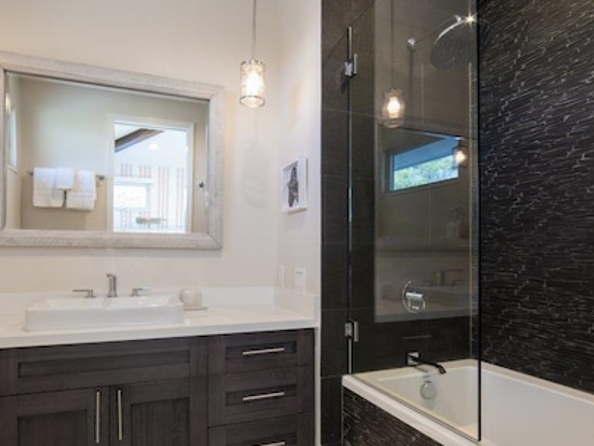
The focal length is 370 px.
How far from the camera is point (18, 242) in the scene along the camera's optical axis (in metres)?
1.91

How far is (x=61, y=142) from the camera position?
208cm

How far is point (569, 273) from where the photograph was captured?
5.86 feet

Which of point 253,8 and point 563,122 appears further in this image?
point 253,8

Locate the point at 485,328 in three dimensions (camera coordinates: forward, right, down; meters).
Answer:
(2.14, 1.06, 0.61)

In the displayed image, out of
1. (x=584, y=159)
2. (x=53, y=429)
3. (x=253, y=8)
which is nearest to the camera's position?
(x=53, y=429)

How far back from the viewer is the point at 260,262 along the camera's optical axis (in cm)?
248

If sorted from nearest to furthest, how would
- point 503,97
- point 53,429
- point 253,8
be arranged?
point 53,429 → point 503,97 → point 253,8

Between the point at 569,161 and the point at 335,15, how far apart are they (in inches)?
53.2

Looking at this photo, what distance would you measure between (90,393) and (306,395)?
106 cm

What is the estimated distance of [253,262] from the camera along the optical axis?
8.10ft

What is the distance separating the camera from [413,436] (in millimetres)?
1363

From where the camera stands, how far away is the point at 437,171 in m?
2.03

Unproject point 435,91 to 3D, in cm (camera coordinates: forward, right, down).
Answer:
(203, 70, -66)

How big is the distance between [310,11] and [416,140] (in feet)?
3.13

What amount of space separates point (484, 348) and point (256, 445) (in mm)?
1360

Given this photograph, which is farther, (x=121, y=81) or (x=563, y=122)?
(x=121, y=81)

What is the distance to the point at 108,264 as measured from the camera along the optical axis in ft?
6.91

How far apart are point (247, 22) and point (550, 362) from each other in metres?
2.65

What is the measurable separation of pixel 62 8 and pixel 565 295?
3.04m

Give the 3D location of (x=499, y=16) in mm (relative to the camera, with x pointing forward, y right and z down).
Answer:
(2179, 1071, -1089)

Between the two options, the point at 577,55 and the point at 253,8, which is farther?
the point at 253,8

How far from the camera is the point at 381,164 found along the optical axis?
6.76ft
